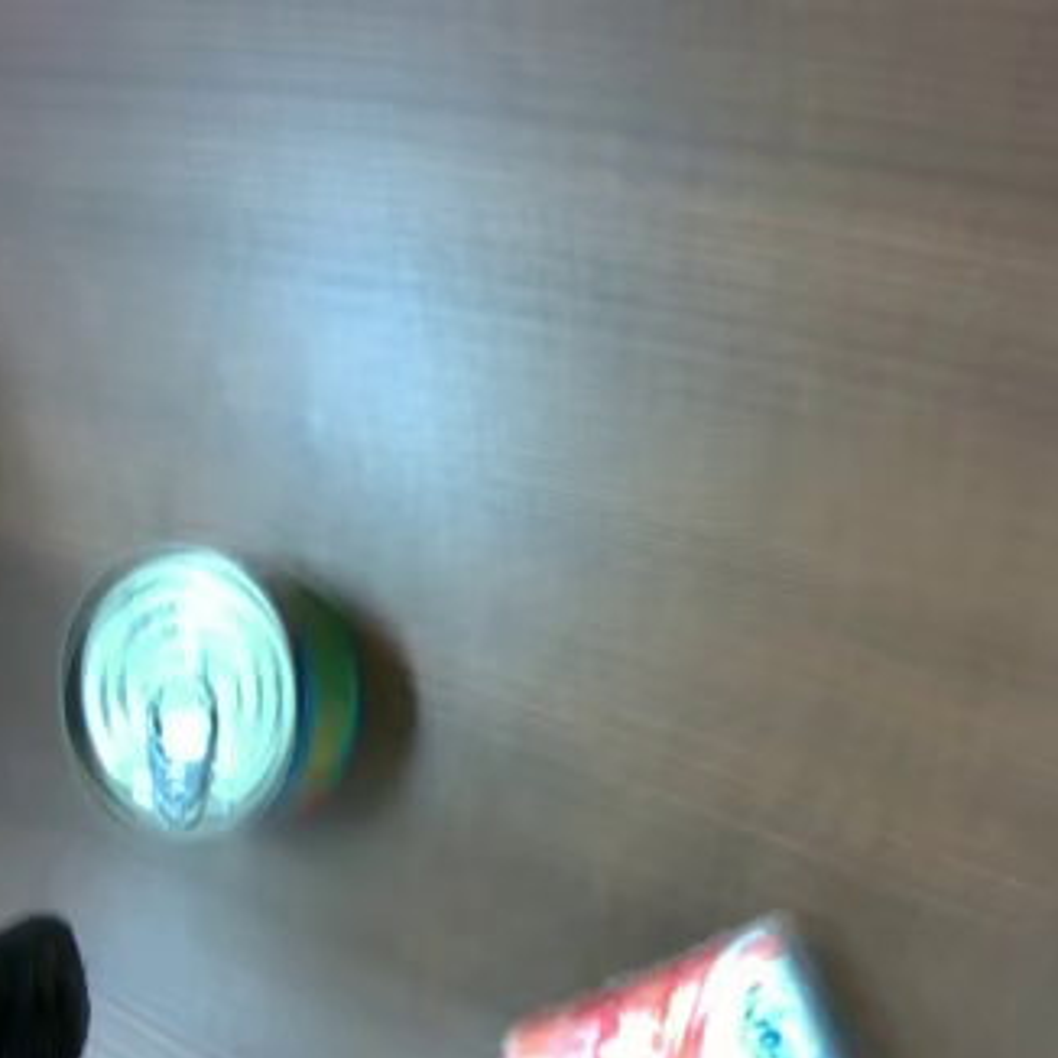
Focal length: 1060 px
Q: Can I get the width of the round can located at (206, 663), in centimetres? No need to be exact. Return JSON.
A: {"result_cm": 8}
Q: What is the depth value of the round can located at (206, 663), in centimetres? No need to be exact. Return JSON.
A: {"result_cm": 27}
